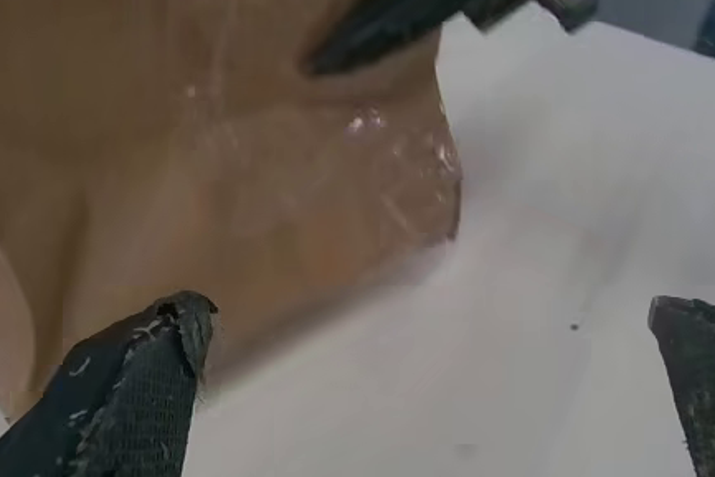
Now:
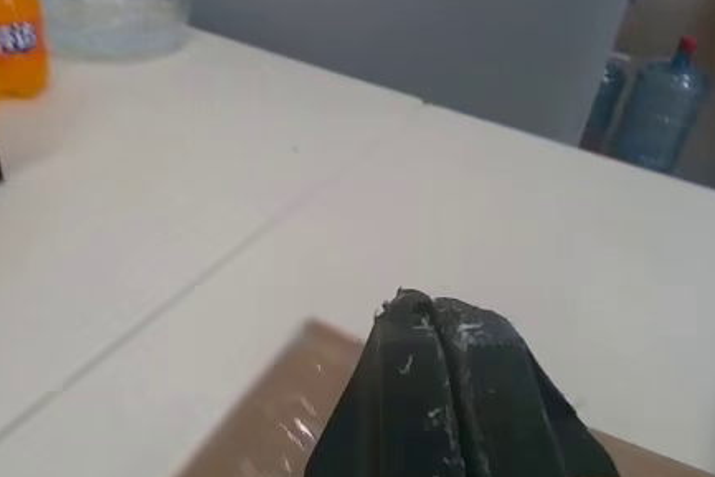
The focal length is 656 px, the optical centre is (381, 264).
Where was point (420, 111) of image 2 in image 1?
hidden
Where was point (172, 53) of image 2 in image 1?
out of view
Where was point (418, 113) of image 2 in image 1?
hidden
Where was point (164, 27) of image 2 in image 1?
out of view
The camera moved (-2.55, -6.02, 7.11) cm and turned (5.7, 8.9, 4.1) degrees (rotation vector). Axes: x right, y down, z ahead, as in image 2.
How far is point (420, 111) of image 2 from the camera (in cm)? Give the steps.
Match in image 1: hidden, so can't triangulate
Depth by eye ≈ 63.5 cm
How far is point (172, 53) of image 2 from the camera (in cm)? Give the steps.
Match in image 1: out of view, so can't triangulate
Depth by eye ≈ 67.0 cm
